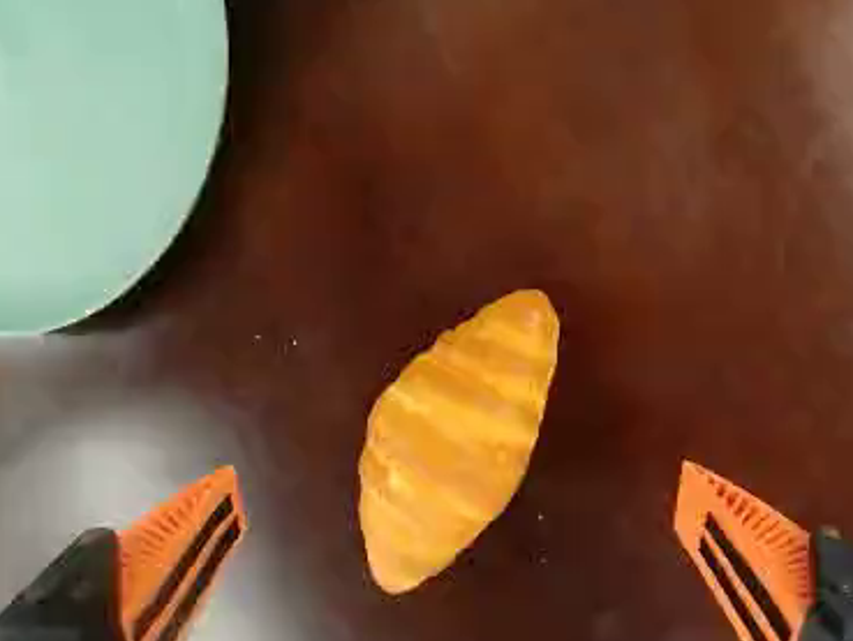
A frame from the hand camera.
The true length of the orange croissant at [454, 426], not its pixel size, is 0.113 metres.
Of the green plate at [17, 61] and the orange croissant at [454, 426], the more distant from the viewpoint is the green plate.
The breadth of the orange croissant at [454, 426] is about 0.064 metres.
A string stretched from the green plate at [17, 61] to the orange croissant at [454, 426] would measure 0.282 metres.
